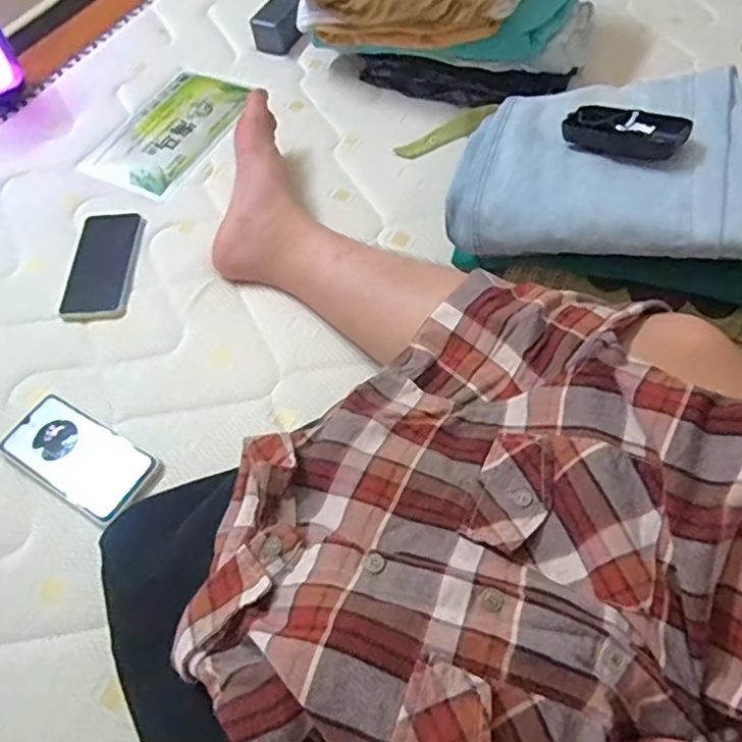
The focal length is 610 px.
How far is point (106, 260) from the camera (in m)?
0.716
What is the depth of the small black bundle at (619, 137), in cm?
57.0
